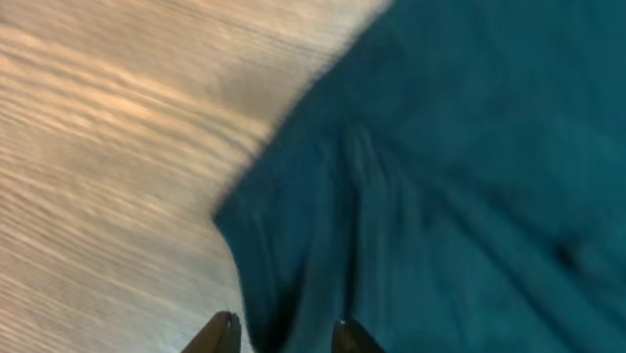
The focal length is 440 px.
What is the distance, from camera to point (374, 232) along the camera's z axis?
0.21 metres

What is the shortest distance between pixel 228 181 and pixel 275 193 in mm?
23

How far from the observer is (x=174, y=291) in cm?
20.8

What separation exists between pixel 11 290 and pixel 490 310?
0.23 m

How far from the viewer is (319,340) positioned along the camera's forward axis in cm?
20.9

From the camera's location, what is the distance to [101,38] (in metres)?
0.20

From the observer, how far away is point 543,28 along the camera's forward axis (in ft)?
0.67

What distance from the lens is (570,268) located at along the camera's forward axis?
209 millimetres

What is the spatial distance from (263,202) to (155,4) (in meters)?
0.11

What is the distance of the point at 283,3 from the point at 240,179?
8.5 cm

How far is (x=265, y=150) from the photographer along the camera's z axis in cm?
20.6

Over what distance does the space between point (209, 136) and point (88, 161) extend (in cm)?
6.1

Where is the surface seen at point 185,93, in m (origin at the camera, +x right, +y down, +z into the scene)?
(-0.061, -0.039, 0.205)

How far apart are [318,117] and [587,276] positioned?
14.6cm

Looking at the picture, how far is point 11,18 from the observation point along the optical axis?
0.668ft

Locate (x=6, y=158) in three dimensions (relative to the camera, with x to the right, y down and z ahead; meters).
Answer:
(-0.151, -0.009, 0.206)

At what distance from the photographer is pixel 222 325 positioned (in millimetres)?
83

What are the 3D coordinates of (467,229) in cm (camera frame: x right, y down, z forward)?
(7.2, 2.5, 20.8)
